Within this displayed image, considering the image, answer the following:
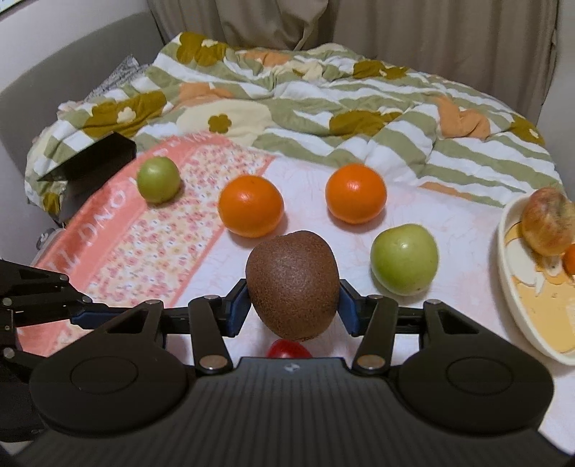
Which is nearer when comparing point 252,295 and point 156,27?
point 252,295

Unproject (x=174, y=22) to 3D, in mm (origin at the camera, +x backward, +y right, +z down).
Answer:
(-1123, -669, -1144)

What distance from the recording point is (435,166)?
0.577 meters

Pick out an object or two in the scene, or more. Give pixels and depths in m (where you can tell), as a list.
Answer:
- striped flowered blanket (323, 107): 0.712 m
- cream dish (521, 287)
- large green apple (404, 264): 0.176 m
- reddish apple (546, 221)
- brown kiwi (293, 283): 0.127 m
- small green apple (159, 179): 0.261 m

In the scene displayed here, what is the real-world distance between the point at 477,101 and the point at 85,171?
1403mm

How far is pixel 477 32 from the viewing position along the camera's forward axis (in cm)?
75.9

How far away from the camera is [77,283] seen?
21.9cm

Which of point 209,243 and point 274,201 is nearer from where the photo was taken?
point 274,201

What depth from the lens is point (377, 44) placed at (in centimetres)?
106.1

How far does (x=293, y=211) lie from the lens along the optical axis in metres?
0.264

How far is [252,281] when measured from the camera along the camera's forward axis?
13.7 centimetres

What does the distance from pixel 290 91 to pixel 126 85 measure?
690mm

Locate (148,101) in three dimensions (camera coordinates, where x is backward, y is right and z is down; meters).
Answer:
(-0.796, -0.508, -0.427)

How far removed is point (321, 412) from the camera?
3.9 centimetres

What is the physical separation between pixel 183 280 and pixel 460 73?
1409 millimetres

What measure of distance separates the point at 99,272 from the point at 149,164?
13.1cm

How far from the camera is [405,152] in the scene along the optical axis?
541 mm

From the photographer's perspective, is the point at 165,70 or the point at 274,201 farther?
the point at 165,70
